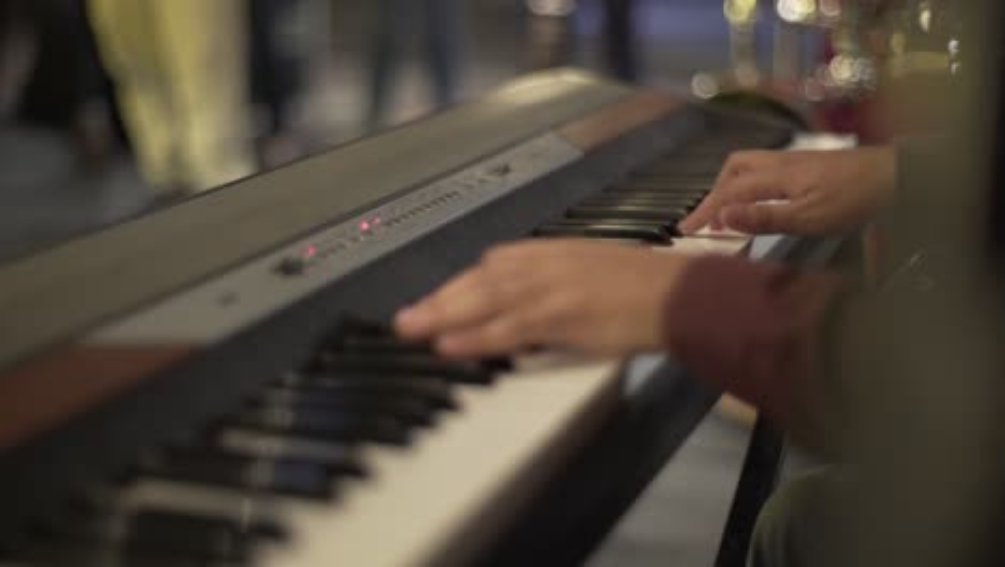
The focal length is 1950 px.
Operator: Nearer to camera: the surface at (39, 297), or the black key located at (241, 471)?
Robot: The black key located at (241, 471) is in front.
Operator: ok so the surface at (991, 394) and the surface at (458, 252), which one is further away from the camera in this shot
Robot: The surface at (458, 252), by depth.
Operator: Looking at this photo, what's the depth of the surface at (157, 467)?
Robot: Close to 77.4 centimeters.
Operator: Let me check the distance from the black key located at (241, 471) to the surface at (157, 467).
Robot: Roughly 3.4 centimeters.
